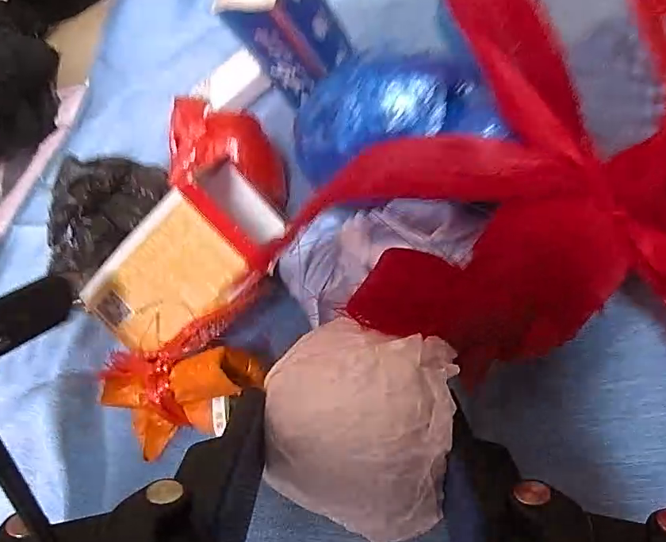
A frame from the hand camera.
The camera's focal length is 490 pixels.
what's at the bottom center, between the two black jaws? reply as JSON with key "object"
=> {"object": "crumpled pale pinkish wrapped bundle"}
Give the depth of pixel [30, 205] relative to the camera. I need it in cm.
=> roughly 46.8cm
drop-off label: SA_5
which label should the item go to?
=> SA_5
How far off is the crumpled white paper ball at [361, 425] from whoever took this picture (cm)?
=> roughly 9.9cm
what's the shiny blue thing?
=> a crinkly blue wrapped bundle
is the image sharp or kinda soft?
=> It's a bit soft and blurry, though the main objects are still recognizable.
